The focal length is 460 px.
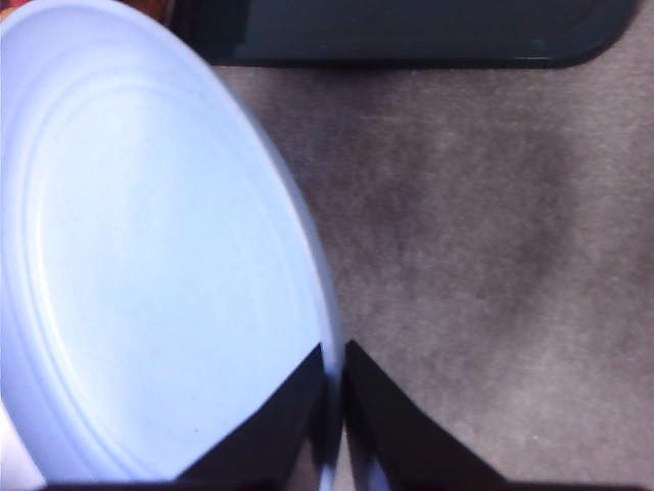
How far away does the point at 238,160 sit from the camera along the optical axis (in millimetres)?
128

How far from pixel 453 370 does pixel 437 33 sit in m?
0.154

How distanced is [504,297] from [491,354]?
2.5 cm

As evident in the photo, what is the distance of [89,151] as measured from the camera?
0.557 feet

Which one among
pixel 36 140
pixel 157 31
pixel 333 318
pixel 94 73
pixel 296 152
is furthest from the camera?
pixel 296 152

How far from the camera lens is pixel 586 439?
0.175 meters

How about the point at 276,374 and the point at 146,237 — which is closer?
the point at 276,374

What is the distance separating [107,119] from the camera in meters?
0.157

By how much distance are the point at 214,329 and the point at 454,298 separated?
106mm

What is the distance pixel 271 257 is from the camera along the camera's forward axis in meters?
0.131

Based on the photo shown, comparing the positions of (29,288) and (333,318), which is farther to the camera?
(29,288)

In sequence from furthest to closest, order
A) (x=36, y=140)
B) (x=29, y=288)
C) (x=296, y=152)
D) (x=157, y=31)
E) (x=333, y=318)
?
(x=296, y=152) → (x=29, y=288) → (x=36, y=140) → (x=157, y=31) → (x=333, y=318)

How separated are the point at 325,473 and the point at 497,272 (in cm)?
12.4

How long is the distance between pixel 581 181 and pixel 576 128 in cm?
2.2

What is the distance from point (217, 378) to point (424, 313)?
9.7 centimetres

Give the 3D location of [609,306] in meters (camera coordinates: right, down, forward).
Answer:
(0.103, 0.023, 0.175)

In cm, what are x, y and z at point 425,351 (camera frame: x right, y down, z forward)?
(4.0, 4.8, 20.9)

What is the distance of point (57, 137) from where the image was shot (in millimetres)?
175

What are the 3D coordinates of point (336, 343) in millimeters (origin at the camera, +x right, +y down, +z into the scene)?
(0, 22, 103)

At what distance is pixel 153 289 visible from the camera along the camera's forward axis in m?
0.170

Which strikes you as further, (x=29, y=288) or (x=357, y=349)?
(x=29, y=288)

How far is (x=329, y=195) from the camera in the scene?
24.3cm

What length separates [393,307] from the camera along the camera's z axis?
218 millimetres
